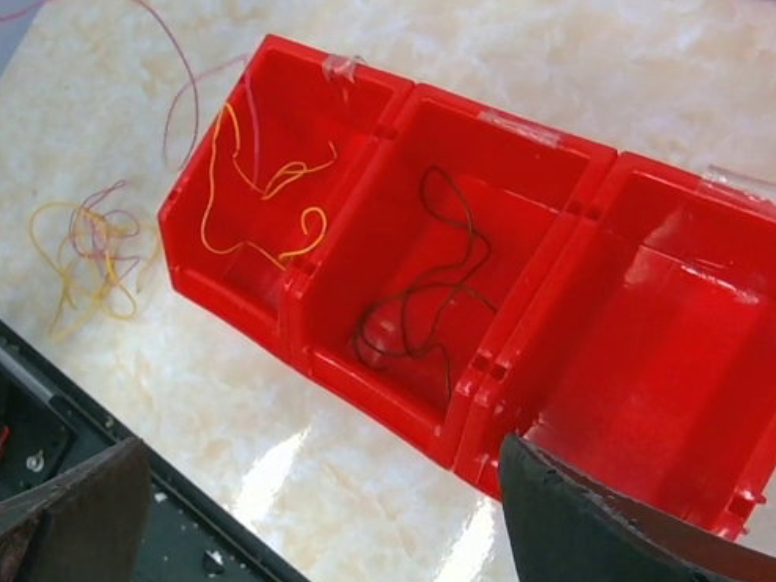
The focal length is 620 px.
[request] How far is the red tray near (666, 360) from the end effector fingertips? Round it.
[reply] ~0.26m
